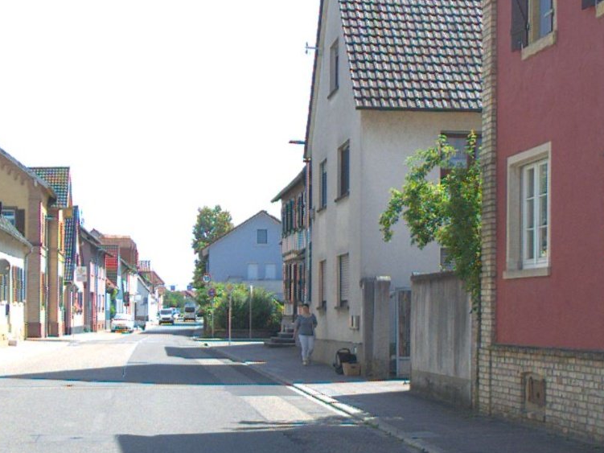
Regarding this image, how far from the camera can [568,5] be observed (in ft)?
52.1

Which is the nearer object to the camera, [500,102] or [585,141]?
[585,141]

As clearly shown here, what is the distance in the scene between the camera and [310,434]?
52.9ft

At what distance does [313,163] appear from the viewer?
38.6 metres

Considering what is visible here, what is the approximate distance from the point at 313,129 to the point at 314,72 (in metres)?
1.90

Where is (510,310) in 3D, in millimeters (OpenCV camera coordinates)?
(2837, 1102, 17798)

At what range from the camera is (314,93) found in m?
37.9

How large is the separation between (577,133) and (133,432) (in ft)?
21.0

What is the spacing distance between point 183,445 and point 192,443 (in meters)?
0.15

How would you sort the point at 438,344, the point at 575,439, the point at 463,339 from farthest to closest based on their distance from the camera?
the point at 438,344
the point at 463,339
the point at 575,439

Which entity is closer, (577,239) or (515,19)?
(577,239)

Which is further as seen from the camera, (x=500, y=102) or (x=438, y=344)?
(x=438, y=344)

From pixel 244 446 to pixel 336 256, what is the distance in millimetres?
19265

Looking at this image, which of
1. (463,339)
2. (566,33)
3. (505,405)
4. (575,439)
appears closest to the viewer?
(575,439)

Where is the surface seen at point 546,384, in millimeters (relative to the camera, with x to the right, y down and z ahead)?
(3023, 1856, 16107)

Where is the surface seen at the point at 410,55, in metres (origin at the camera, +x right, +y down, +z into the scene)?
(2.60, -3.89, 31.49)

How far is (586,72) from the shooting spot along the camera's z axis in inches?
596

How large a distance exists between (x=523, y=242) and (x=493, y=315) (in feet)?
3.71

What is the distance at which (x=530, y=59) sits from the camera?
56.1 feet

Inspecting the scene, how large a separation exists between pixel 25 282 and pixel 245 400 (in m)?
41.8

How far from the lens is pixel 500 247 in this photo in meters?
18.3

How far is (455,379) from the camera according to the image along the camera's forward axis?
67.8 feet

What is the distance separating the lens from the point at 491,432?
1584 cm
